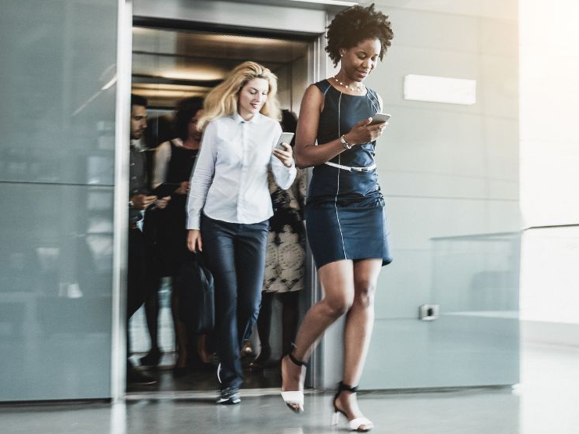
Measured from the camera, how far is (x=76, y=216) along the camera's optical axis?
4277 millimetres

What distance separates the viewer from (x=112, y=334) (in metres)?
4.28

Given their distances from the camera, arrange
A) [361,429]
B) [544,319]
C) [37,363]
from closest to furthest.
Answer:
[361,429] < [37,363] < [544,319]

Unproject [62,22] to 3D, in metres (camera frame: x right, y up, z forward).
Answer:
(-1.09, 0.94, 4.30)

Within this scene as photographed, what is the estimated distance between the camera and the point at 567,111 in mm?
9893

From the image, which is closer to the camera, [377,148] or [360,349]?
[360,349]

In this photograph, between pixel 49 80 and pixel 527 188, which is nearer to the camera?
pixel 49 80

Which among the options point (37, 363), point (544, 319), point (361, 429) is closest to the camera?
point (361, 429)

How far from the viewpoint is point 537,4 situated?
9.73 metres

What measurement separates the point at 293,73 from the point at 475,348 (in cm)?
204

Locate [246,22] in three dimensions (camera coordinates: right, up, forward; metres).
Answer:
(-0.23, 1.02, 4.61)

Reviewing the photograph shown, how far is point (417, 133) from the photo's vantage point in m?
4.79

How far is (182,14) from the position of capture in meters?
4.52

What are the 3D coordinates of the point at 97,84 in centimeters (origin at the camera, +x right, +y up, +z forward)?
(-92, 64, 430)

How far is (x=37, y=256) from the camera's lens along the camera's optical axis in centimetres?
423

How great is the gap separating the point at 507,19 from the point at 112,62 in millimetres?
2225

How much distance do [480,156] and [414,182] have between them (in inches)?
17.1

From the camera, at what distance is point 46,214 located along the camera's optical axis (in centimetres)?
424

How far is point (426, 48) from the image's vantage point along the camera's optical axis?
189 inches

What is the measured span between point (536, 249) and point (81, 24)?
20.2 ft

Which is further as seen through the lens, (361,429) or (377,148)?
(377,148)

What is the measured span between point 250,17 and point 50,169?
4.25 ft

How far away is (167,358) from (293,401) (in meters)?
2.53
